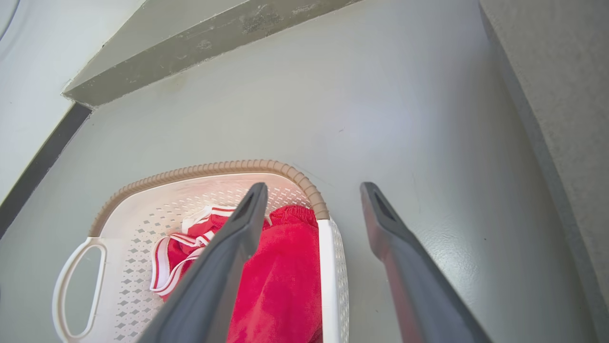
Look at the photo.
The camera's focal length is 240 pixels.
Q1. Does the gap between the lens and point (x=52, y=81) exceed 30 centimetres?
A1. Yes

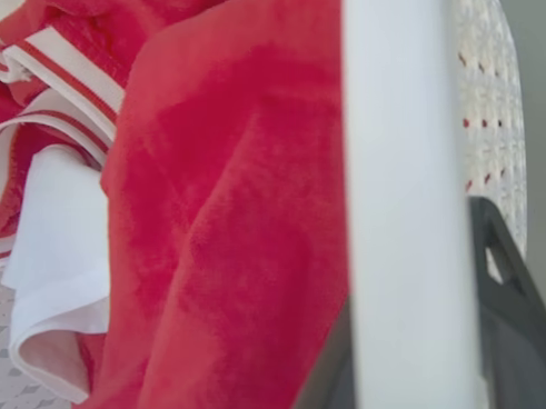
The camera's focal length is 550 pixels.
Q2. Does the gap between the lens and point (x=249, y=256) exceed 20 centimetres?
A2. No

